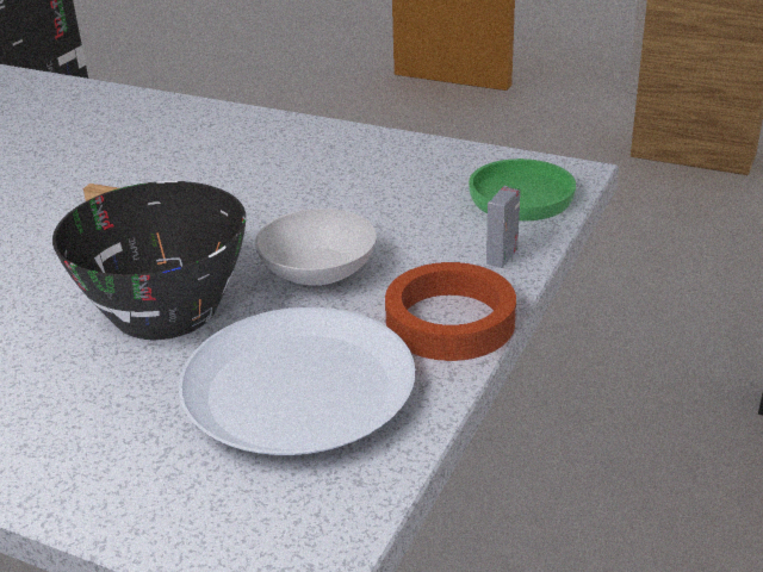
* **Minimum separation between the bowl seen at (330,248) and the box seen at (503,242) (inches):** 3.6
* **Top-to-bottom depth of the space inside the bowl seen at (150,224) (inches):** 3.0
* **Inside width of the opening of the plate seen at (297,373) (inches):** 6.4
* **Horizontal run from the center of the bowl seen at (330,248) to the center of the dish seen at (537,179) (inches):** 8.9
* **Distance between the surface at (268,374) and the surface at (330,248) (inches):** 6.9
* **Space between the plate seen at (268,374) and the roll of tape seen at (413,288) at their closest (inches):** 0.3
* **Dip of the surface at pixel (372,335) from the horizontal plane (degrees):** 38
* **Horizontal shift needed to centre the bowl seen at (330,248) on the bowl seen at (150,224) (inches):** 5.2
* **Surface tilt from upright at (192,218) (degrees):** 21
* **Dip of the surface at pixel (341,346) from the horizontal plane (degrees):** 1
